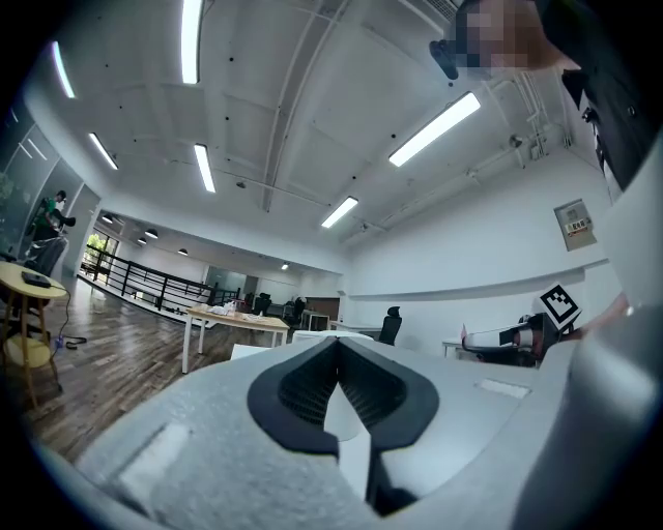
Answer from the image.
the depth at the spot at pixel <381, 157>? The camera is 194.5 cm from the spot at pixel <381, 157>.
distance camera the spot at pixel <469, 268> Around 172.7 cm.
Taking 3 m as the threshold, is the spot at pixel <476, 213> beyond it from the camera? No
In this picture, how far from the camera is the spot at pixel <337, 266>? 436.7 cm, roughly.
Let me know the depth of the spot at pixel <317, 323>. It's roughly 546.5 cm from the lens.
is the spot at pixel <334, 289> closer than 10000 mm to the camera Yes
